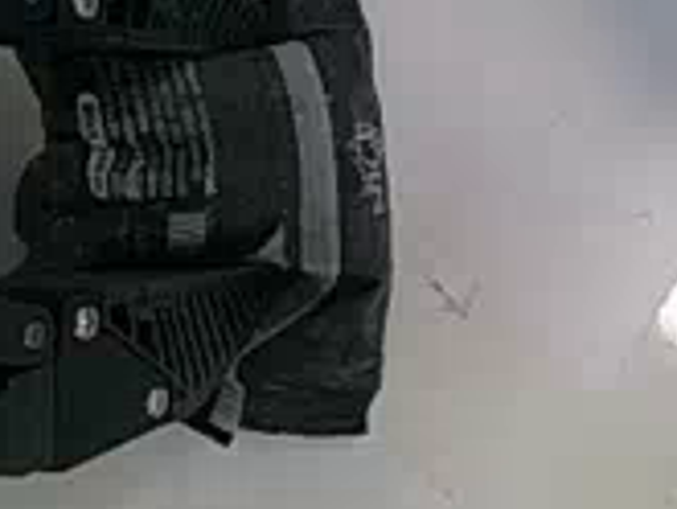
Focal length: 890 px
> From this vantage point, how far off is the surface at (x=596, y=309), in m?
About 0.25 m.
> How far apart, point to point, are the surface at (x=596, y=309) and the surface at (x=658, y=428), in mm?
About 41 mm.
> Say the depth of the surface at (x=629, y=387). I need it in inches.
About 10 in.
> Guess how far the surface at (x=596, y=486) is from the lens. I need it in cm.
About 24 cm.
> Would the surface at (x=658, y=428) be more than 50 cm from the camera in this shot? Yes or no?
No.
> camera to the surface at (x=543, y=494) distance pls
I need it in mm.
About 238 mm.
